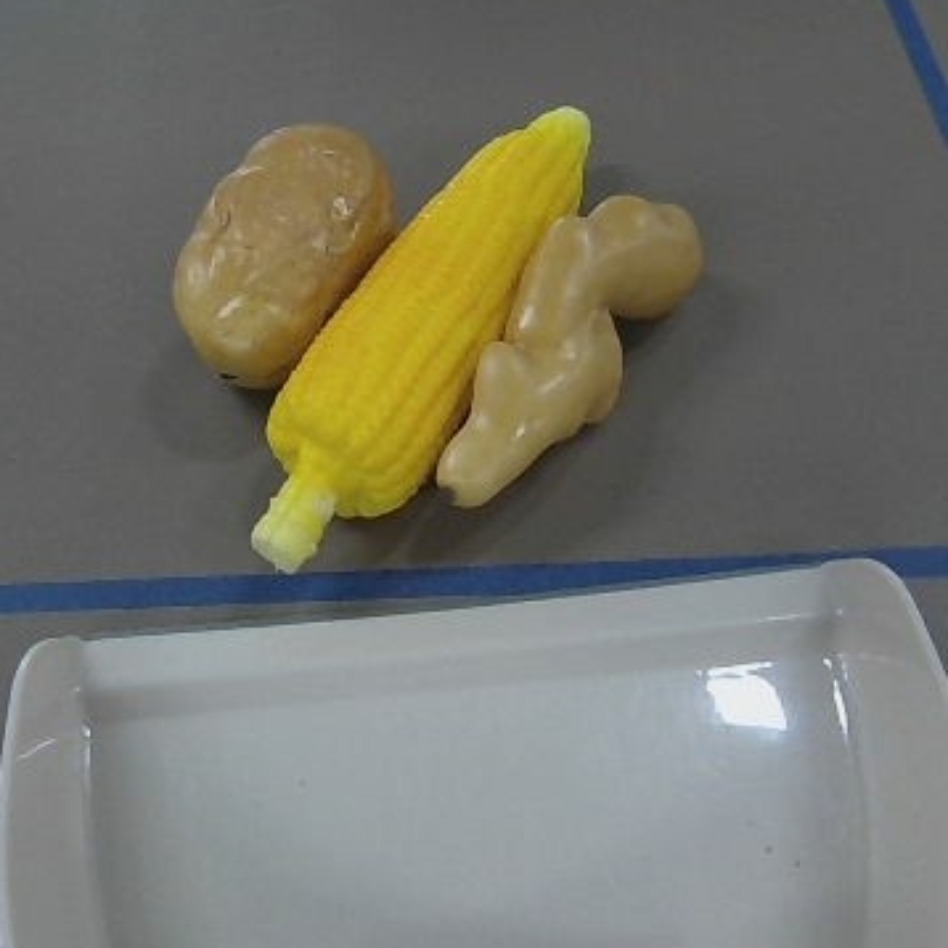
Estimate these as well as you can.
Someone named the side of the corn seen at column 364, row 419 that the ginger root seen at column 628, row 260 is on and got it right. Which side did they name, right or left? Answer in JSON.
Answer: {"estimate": "right"}
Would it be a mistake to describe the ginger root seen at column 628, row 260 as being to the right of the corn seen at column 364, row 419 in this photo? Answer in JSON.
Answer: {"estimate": "no"}
